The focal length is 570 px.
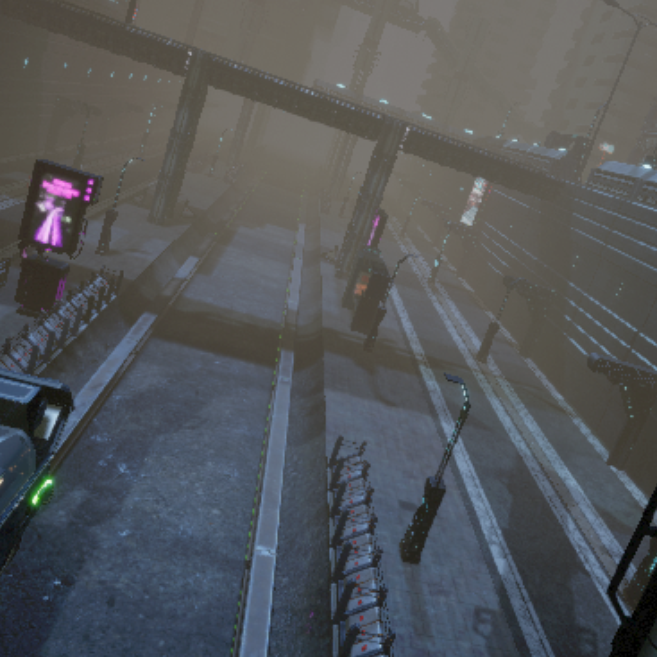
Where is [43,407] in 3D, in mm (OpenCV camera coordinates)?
(-5445, 1380, 12051)

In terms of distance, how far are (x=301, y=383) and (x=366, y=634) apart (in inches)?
550

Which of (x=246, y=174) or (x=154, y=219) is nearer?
(x=154, y=219)

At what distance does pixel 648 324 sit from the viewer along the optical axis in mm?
27465

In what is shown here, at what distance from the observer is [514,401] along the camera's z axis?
30739 mm

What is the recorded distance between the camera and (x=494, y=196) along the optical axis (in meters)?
51.8

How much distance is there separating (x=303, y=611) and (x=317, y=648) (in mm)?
1289

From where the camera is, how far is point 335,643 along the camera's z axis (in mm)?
14508

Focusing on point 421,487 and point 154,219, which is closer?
point 421,487

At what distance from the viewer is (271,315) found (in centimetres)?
3428

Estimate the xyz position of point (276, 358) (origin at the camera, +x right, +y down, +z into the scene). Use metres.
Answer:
(-2.45, 1.25, 29.35)

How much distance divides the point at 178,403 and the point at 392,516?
369 inches

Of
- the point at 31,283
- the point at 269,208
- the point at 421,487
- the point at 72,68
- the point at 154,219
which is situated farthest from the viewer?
the point at 269,208

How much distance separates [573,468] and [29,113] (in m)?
45.1

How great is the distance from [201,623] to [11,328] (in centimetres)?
1328

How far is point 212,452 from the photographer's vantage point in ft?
70.1

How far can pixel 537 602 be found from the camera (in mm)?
17666

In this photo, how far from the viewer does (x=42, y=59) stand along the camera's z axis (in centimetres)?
4351

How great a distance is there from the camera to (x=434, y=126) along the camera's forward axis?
69490mm

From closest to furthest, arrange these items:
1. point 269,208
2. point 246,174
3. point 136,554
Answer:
1. point 136,554
2. point 269,208
3. point 246,174

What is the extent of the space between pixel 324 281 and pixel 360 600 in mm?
26665

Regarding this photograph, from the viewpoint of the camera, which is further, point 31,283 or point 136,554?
point 31,283

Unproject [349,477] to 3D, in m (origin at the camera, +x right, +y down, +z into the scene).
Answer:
(0.79, 4.58, 19.48)
